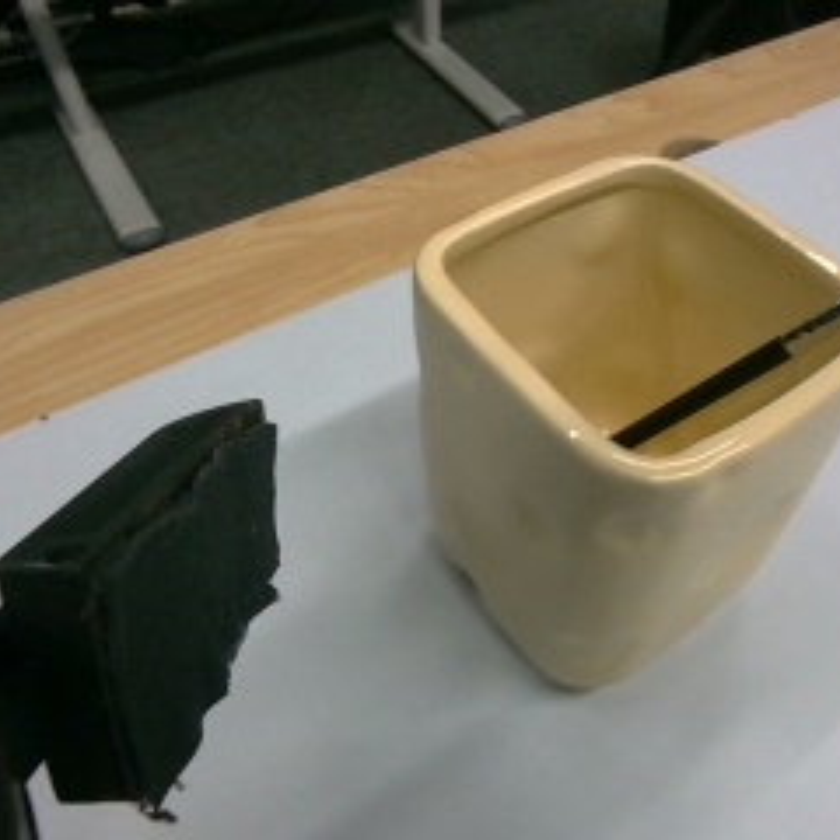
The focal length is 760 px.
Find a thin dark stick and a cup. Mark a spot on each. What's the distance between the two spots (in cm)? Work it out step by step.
Thin dark stick: at (722, 383), depth ≈ 17.5 cm
Cup: at (621, 278), depth ≈ 21.5 cm
Difference in the image plane ≈ 3.6 cm
Depth difference = 21.5 − 17.5 = 4.0 cm
Straight-line distance = √(difference in the image plane² + depth difference²) = √(3.6² + 4.0²) = 5.4 cm
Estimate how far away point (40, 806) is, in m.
0.193
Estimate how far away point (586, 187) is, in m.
0.185
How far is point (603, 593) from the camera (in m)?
0.162
